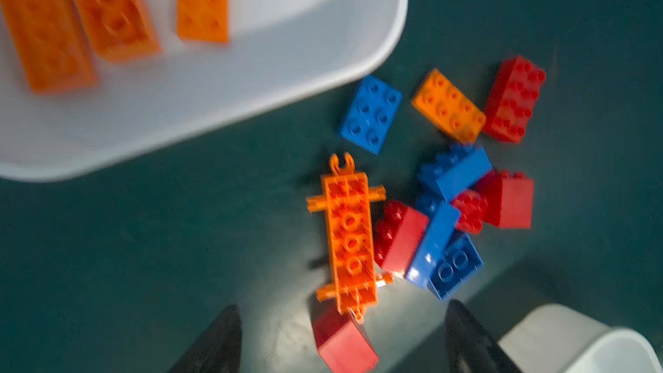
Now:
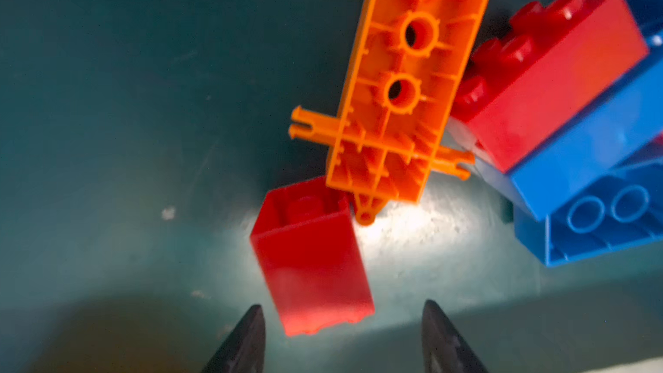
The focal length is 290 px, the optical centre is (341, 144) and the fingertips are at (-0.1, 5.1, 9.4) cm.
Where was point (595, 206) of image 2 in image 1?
[447, 267]
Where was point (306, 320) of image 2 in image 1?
out of view
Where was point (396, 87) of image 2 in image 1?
[351, 263]
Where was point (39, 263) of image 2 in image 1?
out of view
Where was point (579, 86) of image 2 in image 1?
[413, 237]
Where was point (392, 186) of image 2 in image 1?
[364, 300]
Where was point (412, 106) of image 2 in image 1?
[360, 268]
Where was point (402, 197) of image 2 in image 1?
[370, 303]
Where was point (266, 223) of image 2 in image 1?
[320, 341]
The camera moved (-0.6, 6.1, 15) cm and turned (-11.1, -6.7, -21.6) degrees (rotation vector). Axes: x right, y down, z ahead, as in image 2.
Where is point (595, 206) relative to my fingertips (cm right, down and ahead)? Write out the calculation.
In image 1: (447, 267)
Lens distortion: small
Without the rotation = (447, 267) rotated by (11.1, 6.7, 21.6) degrees = (435, 244)
Shift in x = 435 - 595 = -160 px
Pixels from centre = 435 - 341 = 94 px
Depth = (focal length * move right - pixels from centre * move ahead) / shift = (290 * (-0.6) - 94 * 15) / (-160) = (-174 - 1410) / (-160) = -1584 / (-160) = 9.9 cm
Right of the camera: about 8.7 cm
Down from the camera: about 1.9 cm
Offset = (right, down, depth) - fingertips = (8.7, 1.9, 9.9) - (-0.1, 5.1, 9.4) = (8.8, -3.2, 0.5) cm
Between the fingers? no
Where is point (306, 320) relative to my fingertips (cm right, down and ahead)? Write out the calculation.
In image 1: out of view, so can't triangulate
Depth: about 9.8 cm
Right of the camera: about -1.2 cm
Down from the camera: about 5.5 cm
Offset = (right, down, depth) - fingertips = (-1.2, 5.5, 9.8) - (-0.1, 5.1, 9.4) = (-1.1, 0.4, 0.4) cm
Between the fingers? yes
